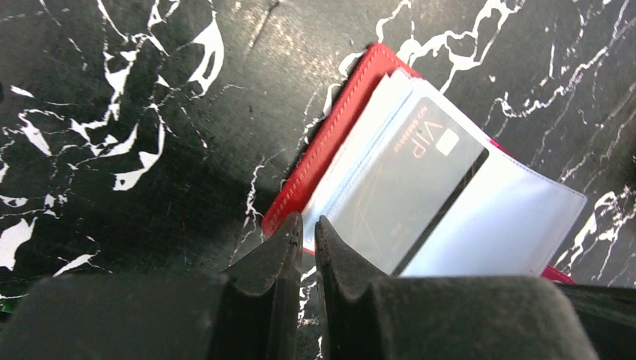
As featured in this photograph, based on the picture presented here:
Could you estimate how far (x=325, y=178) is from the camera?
6.19 inches

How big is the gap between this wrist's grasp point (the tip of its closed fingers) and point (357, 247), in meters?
0.041

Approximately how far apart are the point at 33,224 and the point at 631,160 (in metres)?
0.366

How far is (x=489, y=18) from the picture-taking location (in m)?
0.160

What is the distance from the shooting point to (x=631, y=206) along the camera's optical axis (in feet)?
0.853

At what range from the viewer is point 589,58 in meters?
0.190

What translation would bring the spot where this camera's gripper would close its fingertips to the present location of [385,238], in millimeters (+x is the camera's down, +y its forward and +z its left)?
(13, 31, -43)

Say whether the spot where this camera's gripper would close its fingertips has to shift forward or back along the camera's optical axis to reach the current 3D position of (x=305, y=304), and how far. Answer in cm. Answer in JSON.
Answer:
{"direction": "forward", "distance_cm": 3.8}

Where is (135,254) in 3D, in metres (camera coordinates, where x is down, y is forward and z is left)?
(0.032, 0.146, 0.080)

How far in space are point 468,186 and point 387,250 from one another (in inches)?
2.43

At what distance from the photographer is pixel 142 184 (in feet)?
0.447

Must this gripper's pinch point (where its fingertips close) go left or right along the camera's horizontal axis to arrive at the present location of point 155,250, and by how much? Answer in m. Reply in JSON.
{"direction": "left", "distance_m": 0.069}

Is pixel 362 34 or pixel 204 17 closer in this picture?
pixel 204 17

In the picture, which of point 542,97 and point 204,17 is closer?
point 204,17

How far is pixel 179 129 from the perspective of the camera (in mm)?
133

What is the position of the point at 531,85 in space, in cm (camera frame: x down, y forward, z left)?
(-5.6, 18.3, -12.5)

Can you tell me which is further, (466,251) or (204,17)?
(466,251)

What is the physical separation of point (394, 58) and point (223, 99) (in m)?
0.080

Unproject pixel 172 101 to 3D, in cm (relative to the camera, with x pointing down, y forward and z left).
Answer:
(-3.2, 12.9, 5.6)

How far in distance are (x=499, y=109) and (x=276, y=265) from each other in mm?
162

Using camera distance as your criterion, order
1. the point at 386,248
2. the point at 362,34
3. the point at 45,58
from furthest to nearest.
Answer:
the point at 386,248
the point at 362,34
the point at 45,58

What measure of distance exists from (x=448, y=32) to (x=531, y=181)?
0.117m

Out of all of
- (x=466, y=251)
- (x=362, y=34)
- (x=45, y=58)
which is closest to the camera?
(x=45, y=58)

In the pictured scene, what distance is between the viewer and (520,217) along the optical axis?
0.707 feet

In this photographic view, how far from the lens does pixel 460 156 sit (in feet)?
0.592

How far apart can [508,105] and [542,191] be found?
7.4 centimetres

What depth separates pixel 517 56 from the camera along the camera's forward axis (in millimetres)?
173
